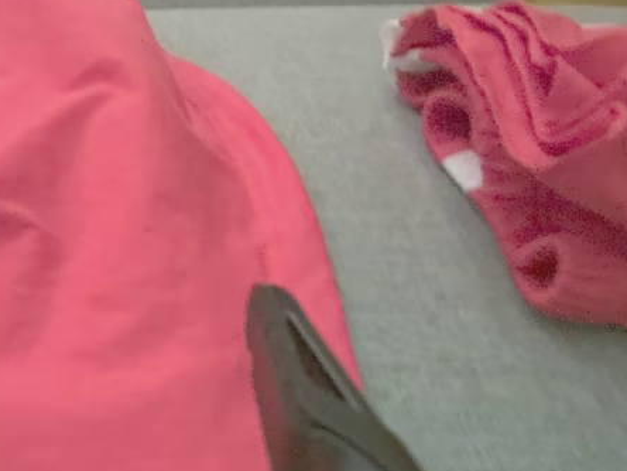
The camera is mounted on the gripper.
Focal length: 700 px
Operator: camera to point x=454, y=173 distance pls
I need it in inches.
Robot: 9.5 in
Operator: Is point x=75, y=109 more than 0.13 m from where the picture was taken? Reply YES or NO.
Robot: YES
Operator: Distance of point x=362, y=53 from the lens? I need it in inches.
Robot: 12.7 in
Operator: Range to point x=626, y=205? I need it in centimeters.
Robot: 17.7 cm
